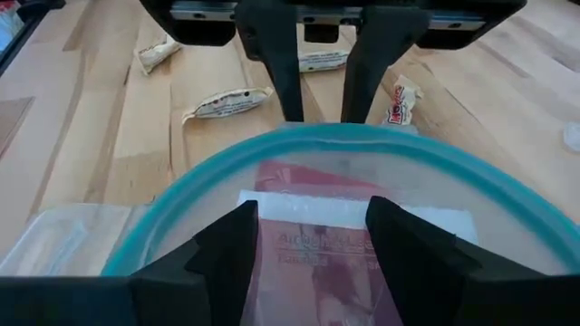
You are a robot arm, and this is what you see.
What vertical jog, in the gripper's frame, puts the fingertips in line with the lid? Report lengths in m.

That's 0.009 m up, gripper frame.

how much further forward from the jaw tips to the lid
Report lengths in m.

It's 0.024 m.

